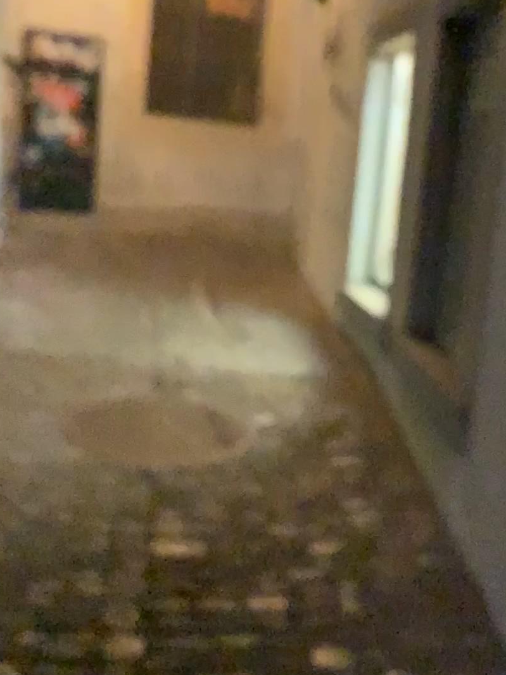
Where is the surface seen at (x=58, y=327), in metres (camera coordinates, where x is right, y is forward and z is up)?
(-0.92, 4.94, 0.05)

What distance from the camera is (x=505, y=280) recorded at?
2655mm

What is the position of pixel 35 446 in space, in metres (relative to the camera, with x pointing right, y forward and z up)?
(-0.73, 3.50, -0.36)

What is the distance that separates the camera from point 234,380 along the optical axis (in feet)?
14.6

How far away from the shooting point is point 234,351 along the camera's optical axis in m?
4.86

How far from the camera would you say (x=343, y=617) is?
252 cm

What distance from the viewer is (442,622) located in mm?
2517

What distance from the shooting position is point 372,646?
2.40 metres

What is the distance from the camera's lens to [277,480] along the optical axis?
11.1 feet

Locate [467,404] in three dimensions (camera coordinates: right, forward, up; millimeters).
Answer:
(613, 2964, -190)

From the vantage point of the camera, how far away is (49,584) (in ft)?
8.45

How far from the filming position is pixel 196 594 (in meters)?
2.60
